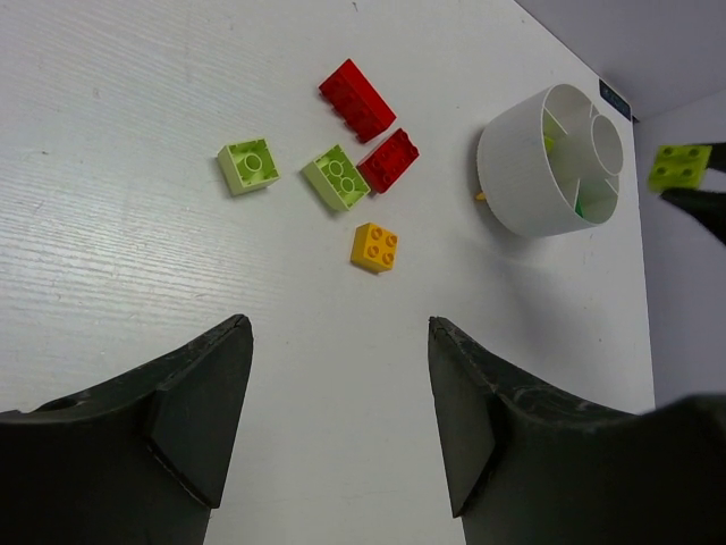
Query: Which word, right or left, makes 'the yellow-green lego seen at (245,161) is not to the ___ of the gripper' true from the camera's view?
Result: right
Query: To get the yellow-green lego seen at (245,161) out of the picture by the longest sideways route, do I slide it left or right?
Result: right
